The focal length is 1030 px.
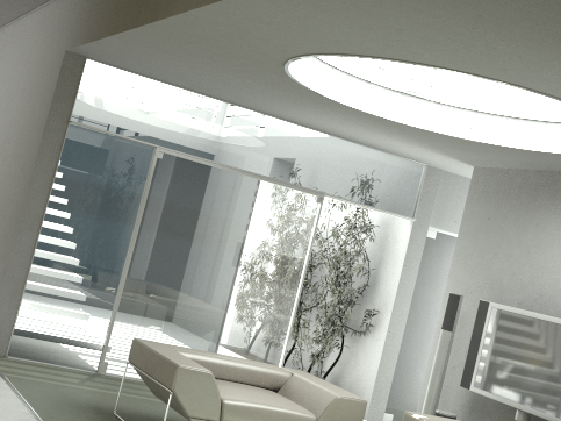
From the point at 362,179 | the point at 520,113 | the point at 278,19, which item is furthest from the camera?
the point at 362,179

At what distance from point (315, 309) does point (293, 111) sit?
3.52 metres

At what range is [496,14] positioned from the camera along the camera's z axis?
4589mm

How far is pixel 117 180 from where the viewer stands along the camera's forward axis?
9.31 metres

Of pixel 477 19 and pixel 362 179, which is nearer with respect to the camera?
pixel 477 19

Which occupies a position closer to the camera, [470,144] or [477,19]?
[477,19]

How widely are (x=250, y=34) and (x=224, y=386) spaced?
2.54m

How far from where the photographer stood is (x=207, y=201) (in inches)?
380

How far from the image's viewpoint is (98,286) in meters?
9.30

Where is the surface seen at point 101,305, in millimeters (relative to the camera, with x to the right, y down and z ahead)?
(-1606, 848, 9325)

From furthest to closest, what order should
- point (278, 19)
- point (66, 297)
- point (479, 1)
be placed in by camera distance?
point (66, 297), point (278, 19), point (479, 1)

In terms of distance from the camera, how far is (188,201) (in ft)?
31.4

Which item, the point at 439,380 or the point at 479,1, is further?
the point at 439,380

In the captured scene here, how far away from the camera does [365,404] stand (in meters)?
7.35

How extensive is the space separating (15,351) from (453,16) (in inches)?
223

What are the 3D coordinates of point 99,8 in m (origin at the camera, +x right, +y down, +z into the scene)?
(-1.46, -1.62, 8.27)

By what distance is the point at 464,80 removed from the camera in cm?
747

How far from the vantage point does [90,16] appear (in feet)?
27.9

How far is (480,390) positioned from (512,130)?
87.2 inches

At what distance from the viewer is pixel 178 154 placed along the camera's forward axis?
947 centimetres

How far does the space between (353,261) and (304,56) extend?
4.57 m

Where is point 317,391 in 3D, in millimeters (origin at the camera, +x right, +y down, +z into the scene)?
(269, 1300, 7473)

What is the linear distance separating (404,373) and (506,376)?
8.50 feet
